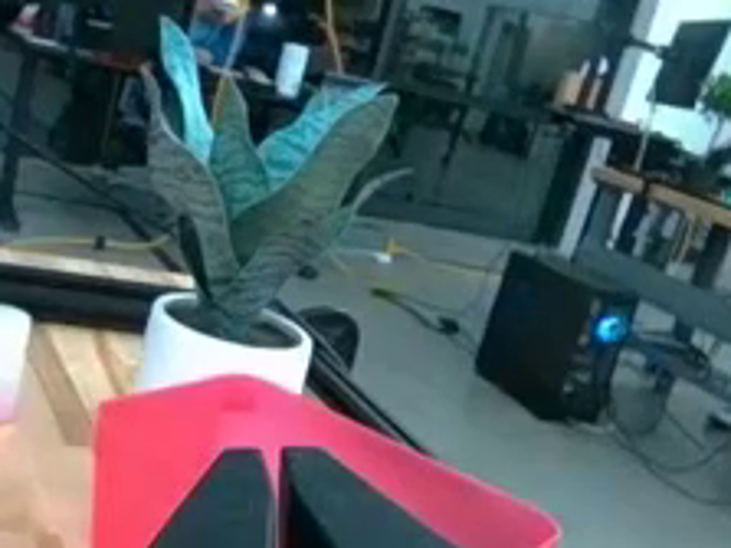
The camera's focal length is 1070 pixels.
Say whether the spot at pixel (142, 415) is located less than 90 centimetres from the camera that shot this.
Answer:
yes
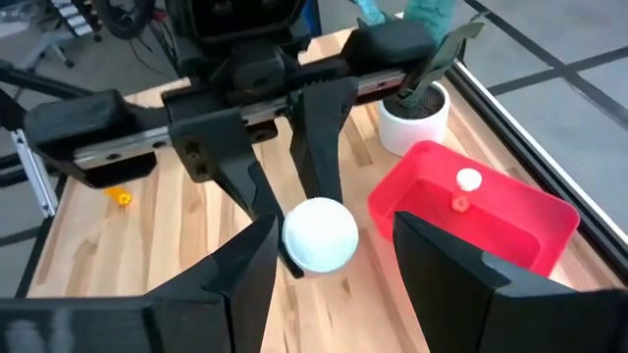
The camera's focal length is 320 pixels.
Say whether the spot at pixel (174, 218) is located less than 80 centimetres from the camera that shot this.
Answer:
yes
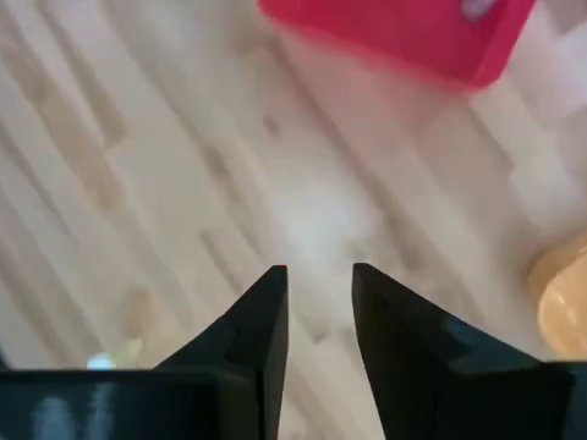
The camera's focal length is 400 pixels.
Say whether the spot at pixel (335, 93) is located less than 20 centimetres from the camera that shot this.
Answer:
no
